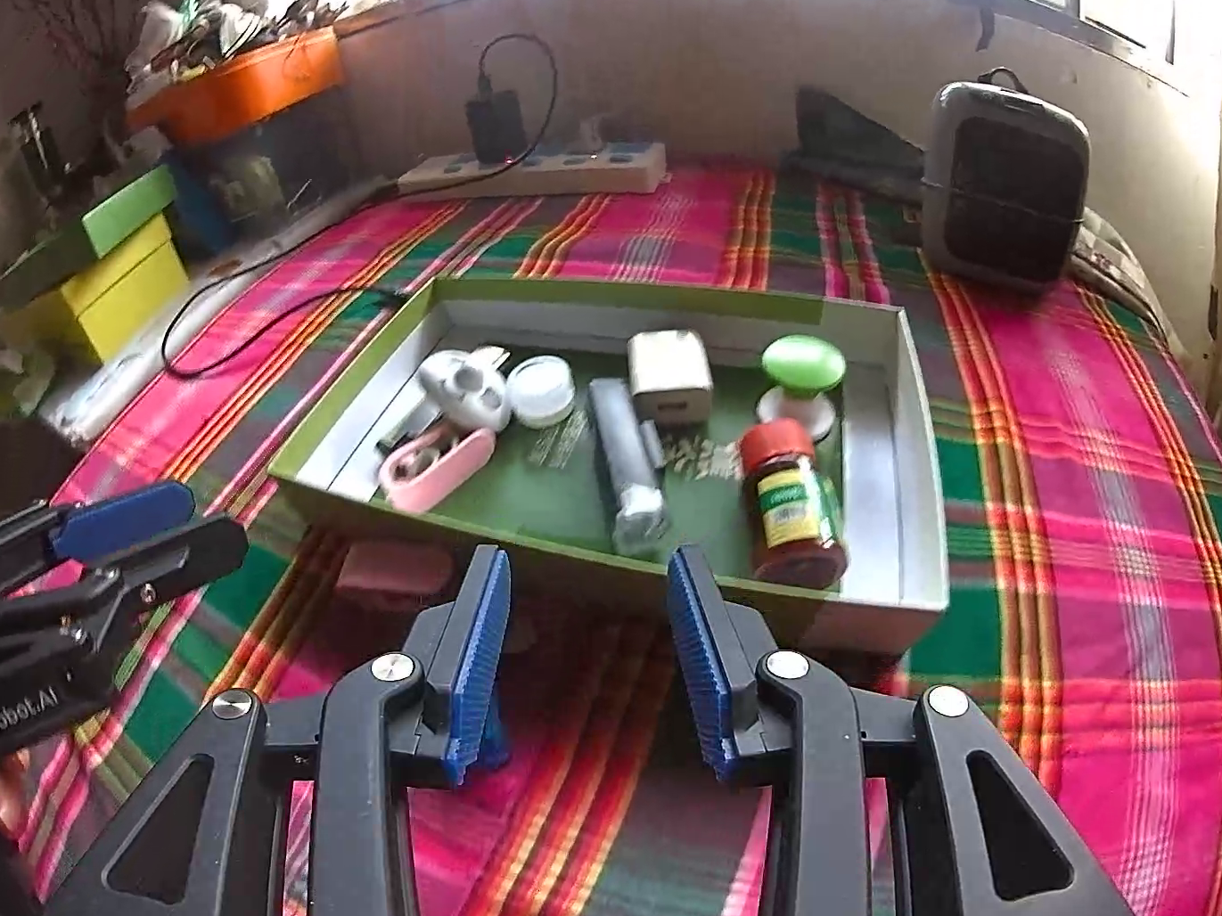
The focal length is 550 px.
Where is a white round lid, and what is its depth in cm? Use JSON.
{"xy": [540, 390], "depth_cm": 23.3}
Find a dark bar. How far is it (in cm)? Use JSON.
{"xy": [632, 464], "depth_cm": 18.2}
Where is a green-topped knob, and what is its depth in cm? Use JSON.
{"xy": [803, 366], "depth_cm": 20.1}
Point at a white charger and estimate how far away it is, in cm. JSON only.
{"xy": [669, 372], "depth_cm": 22.4}
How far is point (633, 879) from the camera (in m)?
0.112
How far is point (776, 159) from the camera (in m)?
0.465
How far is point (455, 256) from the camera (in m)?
0.387
